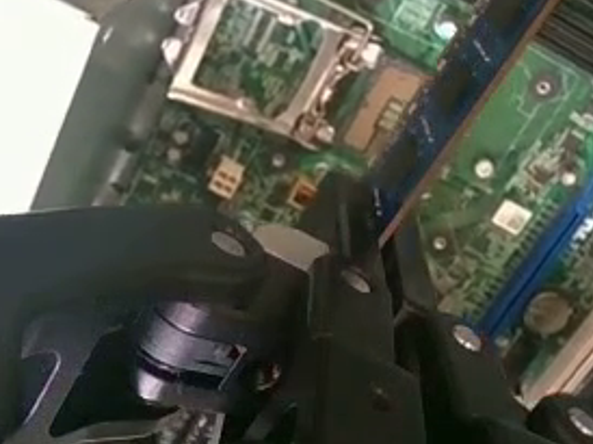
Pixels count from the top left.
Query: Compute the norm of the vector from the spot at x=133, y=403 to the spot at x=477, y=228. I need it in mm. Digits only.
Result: 264
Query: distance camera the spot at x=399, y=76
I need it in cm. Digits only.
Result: 32.2
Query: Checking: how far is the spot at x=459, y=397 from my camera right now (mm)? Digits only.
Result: 107
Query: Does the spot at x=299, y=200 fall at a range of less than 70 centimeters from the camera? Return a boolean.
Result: true
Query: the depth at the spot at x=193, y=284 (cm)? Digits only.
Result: 10.5
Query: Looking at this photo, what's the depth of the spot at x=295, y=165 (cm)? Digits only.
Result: 34.3
